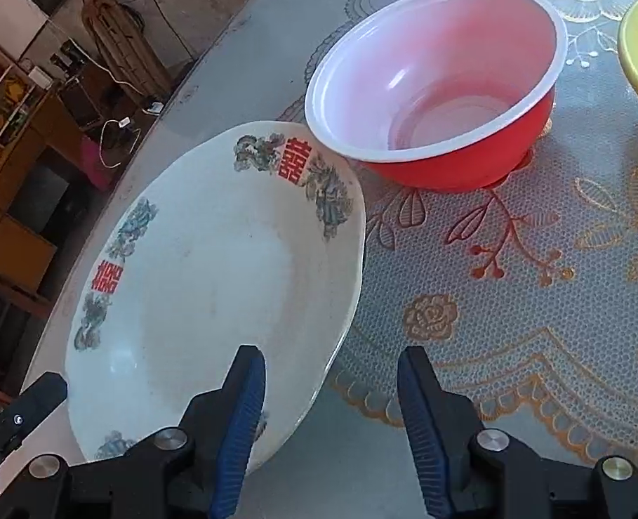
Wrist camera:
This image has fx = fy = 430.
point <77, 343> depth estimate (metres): 0.23
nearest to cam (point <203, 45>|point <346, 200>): point <346, 200>
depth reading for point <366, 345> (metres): 0.17
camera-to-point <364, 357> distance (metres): 0.17
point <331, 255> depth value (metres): 0.16
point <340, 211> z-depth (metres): 0.17
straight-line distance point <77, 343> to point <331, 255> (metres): 0.17
